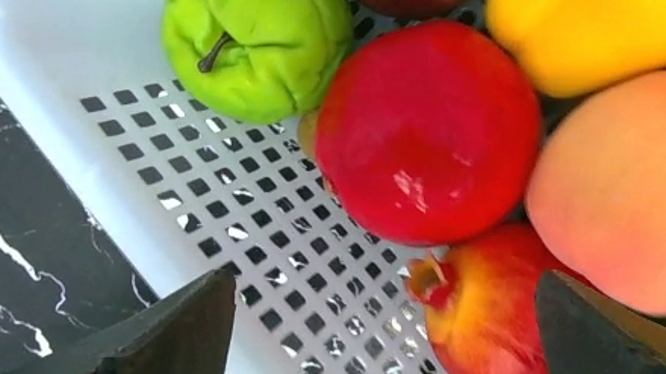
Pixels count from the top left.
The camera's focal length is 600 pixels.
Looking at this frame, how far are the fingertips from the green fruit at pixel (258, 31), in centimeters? 10.1 cm
